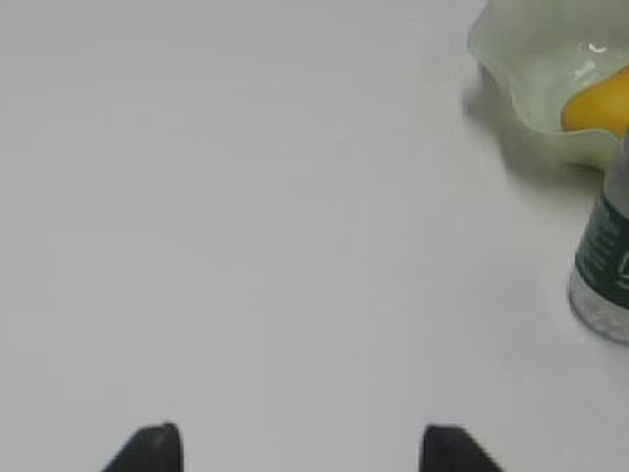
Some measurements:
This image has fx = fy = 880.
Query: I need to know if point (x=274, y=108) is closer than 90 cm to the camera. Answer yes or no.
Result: Yes
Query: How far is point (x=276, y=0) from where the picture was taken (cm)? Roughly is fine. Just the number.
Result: 67
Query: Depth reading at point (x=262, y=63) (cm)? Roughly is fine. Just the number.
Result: 61
